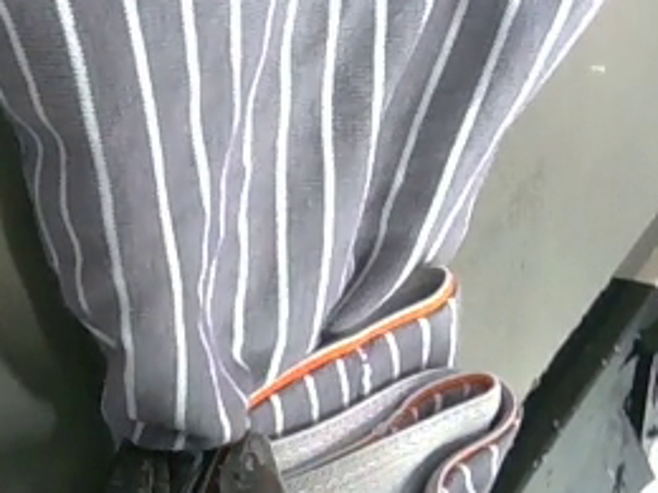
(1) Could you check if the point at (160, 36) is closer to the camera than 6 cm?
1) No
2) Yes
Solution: 1
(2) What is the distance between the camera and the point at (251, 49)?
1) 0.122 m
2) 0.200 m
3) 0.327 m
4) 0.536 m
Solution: 1
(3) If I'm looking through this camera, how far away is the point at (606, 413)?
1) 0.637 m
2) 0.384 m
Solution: 2
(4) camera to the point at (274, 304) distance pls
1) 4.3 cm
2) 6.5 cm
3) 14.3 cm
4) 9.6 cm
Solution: 3
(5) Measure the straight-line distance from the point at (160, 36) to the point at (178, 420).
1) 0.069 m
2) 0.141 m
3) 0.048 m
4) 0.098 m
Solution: 3
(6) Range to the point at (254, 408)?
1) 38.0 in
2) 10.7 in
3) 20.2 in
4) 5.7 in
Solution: 4
